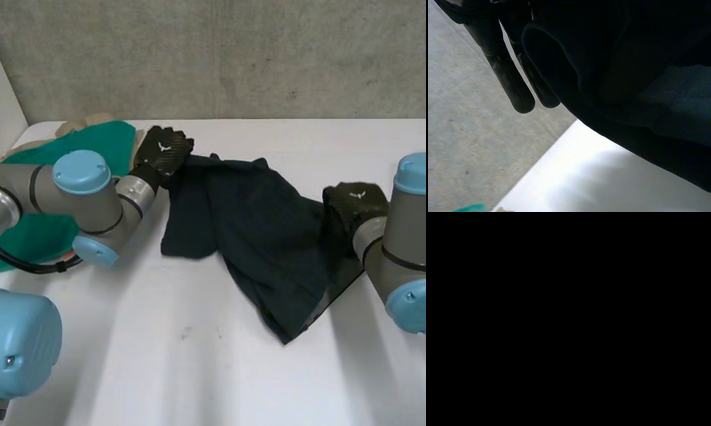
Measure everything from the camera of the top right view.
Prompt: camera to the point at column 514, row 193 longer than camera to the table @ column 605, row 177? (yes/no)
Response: yes

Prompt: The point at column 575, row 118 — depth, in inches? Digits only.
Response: 20.6

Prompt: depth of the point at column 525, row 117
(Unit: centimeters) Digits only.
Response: 46.1

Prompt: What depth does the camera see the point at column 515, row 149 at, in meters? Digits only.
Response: 0.436

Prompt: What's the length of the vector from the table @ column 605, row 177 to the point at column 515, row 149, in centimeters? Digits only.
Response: 30.5

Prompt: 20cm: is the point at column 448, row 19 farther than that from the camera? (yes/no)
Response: yes

